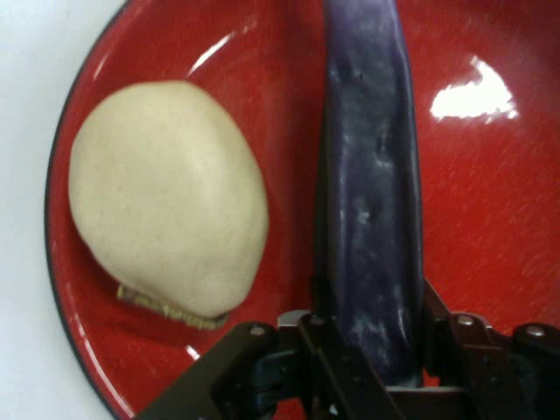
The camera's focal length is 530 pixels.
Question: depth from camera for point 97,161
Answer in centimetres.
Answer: 19.5 cm from the camera.

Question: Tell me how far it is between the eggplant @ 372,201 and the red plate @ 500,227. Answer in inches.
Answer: Just about 3.8 in.

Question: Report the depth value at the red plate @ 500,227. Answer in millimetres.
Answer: About 230 mm.

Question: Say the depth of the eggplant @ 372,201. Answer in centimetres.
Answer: Looks like 16.2 cm.

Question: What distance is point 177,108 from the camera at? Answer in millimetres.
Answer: The camera is 198 mm from point 177,108.

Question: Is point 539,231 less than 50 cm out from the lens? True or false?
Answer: true

